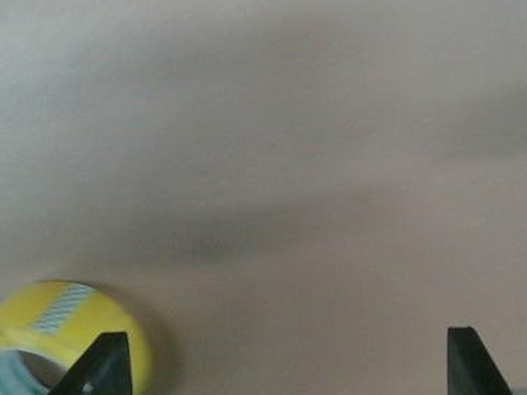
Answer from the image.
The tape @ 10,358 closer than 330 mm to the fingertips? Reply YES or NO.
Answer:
YES
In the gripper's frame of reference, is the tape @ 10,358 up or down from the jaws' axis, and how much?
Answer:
81 mm down
